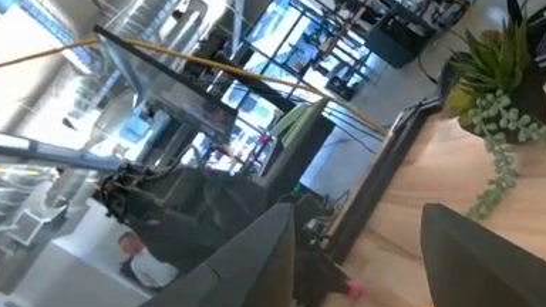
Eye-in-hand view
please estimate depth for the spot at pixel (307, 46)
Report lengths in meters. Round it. Maybe 4.65 m.
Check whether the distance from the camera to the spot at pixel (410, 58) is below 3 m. no
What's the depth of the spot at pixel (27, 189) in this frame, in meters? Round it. I'd say 4.23 m.
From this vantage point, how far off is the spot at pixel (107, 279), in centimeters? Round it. It's roughly 464 cm from the lens.
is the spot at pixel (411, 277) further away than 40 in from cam no
